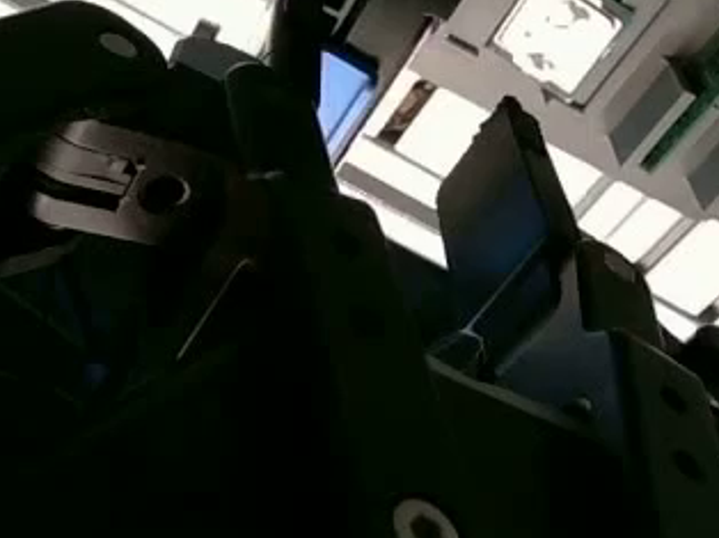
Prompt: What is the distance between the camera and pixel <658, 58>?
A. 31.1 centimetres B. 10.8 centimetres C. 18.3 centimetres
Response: A

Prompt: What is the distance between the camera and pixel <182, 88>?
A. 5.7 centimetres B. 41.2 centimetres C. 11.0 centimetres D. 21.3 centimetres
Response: C

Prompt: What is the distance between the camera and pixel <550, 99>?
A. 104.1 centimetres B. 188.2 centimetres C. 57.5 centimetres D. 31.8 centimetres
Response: D

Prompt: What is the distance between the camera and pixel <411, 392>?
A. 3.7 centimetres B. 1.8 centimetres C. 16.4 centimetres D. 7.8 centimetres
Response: D

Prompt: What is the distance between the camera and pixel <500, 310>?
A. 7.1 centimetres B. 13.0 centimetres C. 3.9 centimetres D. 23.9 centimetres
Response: B

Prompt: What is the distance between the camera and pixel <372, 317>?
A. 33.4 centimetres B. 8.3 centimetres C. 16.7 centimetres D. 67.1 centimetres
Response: B

